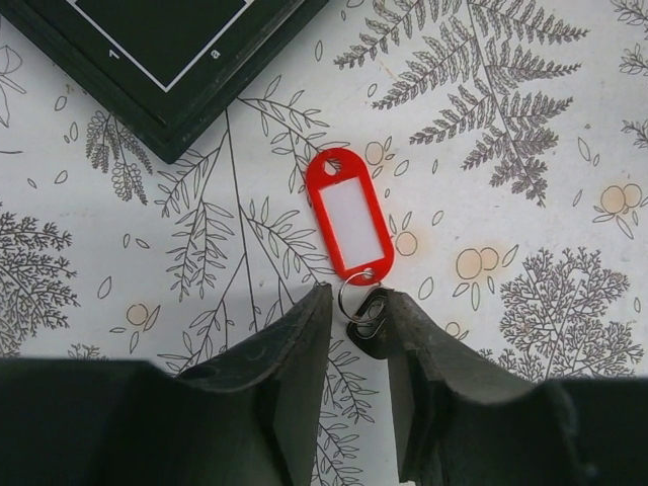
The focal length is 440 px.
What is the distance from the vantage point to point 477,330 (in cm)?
15.5

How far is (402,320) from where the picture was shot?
4.38 inches

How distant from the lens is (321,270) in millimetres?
155

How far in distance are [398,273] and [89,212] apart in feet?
0.356

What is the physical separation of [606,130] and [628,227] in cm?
3.7

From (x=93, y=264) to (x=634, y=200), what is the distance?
19.6 cm

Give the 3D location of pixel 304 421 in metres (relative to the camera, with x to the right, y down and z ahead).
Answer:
(-0.004, 0.040, 0.098)

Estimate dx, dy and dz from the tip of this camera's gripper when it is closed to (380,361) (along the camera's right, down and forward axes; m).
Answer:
(0.010, 0.023, 0.007)

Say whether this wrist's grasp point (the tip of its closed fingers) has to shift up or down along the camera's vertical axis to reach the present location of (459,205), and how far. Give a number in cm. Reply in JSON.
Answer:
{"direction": "up", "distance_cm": 3.4}

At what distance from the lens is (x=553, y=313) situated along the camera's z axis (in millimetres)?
154

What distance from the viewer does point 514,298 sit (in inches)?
6.07

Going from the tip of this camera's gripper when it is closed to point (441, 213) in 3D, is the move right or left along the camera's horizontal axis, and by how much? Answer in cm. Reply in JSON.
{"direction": "right", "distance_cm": 3.2}

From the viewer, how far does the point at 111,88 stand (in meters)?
0.132

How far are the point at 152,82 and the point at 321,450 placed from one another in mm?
134

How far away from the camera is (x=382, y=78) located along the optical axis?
15.3cm

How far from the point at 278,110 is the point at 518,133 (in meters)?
0.086

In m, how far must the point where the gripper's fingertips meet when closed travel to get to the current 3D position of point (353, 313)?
0.008

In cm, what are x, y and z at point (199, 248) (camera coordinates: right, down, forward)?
(-4.2, 0.2, 15.5)

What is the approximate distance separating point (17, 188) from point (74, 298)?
0.041 m

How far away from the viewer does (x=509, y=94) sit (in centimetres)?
15.2

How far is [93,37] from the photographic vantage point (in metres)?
0.133

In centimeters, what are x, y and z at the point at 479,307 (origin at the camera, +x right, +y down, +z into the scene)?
(5.7, 2.3, 15.4)
